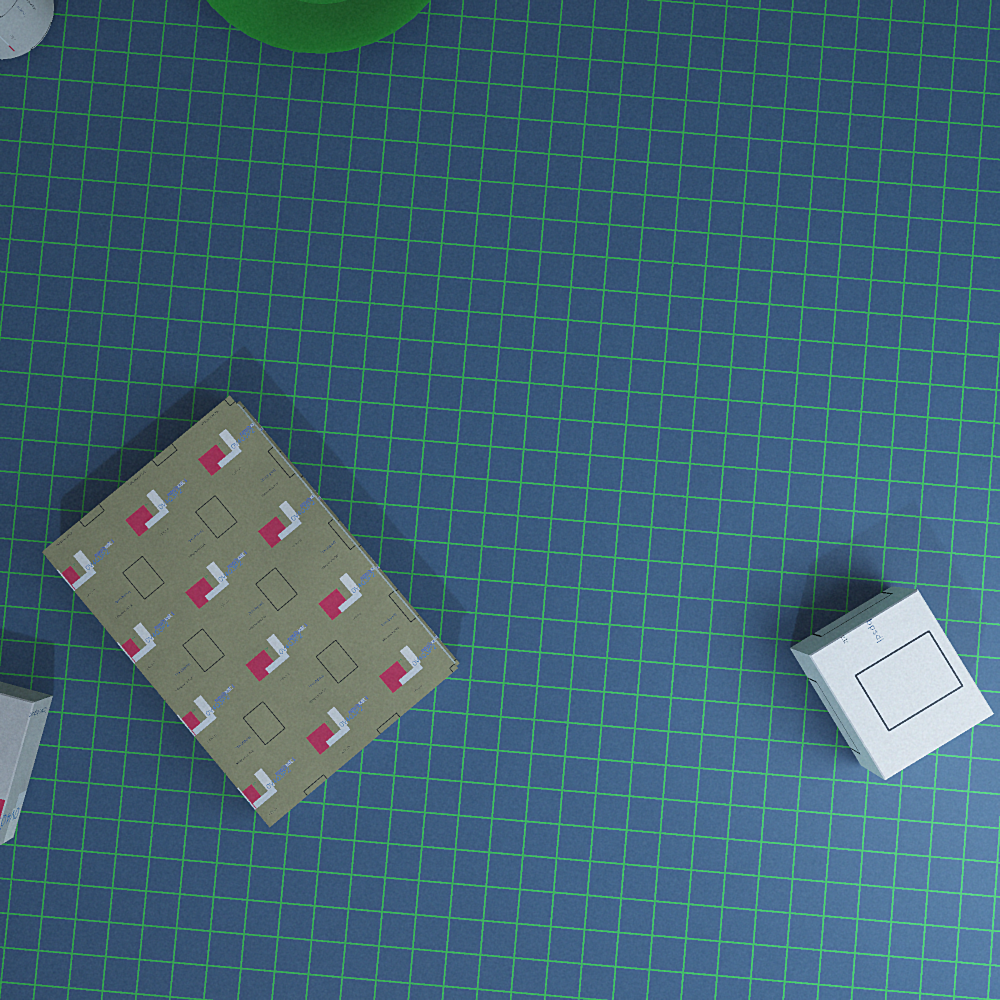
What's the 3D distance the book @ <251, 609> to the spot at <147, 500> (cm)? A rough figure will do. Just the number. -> 9
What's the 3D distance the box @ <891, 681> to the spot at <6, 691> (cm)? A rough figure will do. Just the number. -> 50
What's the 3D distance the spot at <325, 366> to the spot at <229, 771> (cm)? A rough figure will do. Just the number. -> 24
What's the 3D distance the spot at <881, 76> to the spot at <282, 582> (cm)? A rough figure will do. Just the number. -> 47
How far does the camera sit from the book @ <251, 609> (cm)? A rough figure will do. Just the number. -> 63
